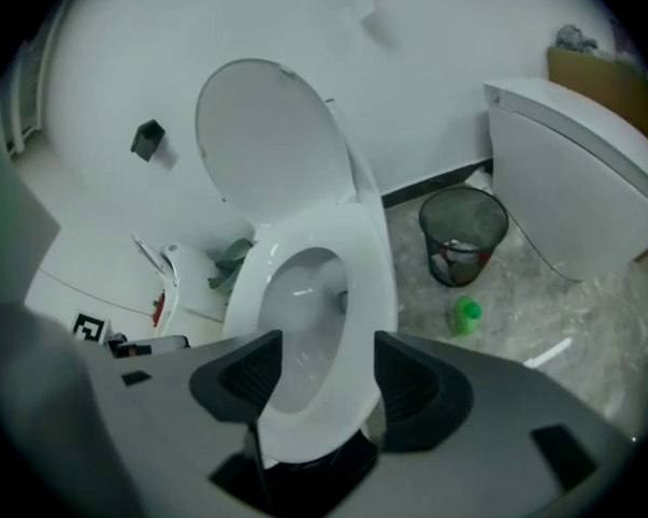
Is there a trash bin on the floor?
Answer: Yes, there is a trash bin on the floor.
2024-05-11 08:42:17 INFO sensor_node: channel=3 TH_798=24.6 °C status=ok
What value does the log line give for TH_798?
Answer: 24.6 °C
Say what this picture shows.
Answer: It shows a bathroom with a white toilet, seen from a camera just above a gripper.
Work out how far the seat at (366, 268) is from the camera's viewpoint.
Answer: 23.0 cm.
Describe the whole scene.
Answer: A white toilet with its lid raised stands against a pale wall, with a gripper's dark fingers in front of it. To the right, a dark bin and a green object sit on a grey, shiny floor. A large white fixture is at the far right, and more white items are at the left.
Is point (213, 299) farther from the camera than point (349, 226), or is it the other way around?
Answer: Point (213, 299).
